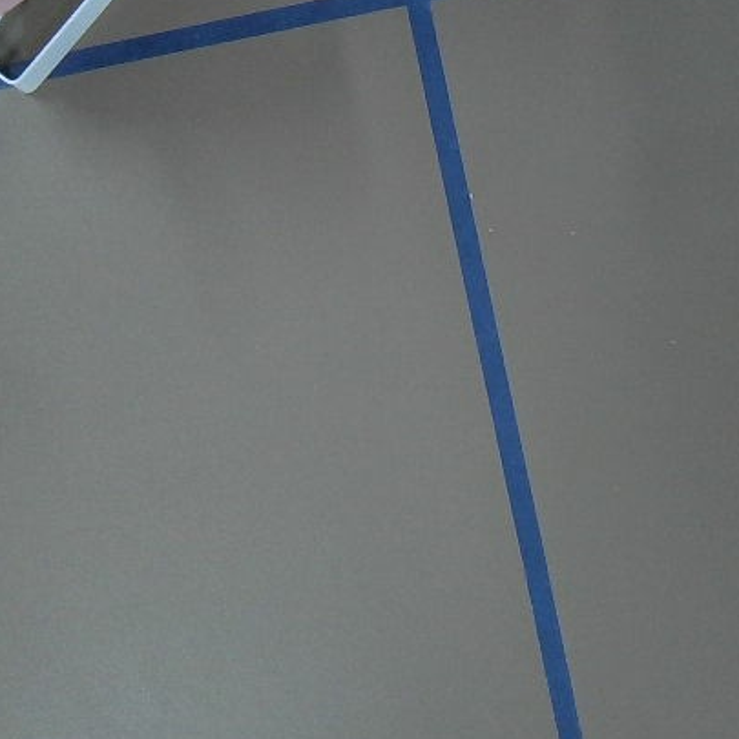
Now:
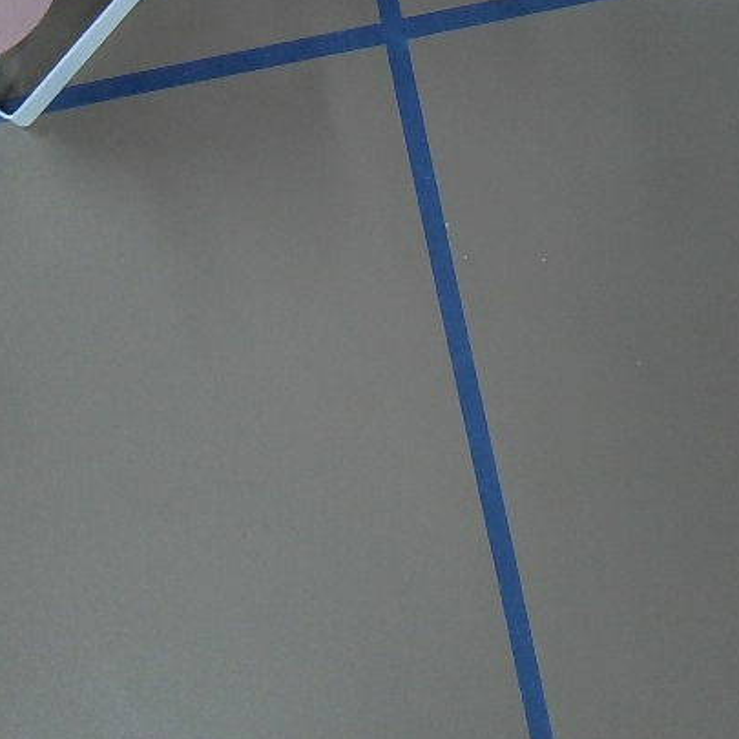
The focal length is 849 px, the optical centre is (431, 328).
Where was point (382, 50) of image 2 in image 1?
[402, 11]
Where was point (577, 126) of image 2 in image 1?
[609, 92]
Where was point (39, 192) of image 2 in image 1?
[44, 162]
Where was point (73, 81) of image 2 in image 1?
[79, 44]
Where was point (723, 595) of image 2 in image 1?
out of view
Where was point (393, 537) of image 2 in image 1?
[414, 523]
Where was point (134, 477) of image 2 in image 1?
[145, 459]
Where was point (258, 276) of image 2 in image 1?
[273, 250]
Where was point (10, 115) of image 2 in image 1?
[13, 81]
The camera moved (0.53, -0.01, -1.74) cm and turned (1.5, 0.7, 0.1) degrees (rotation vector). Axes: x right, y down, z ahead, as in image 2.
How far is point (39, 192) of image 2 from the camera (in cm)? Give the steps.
Match in image 1: (44, 162)
Lens distortion: small
With the camera's turn undone = (44, 162) rotated by (-1.5, -0.7, -0.1) degrees = (33, 185)
Shift in y = 185 - 192 = -7 px, too small to triangulate
Depth by eye ≈ 37.9 cm
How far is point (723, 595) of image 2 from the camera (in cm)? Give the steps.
Match in image 1: out of view, so can't triangulate
Depth by eye ≈ 37.8 cm
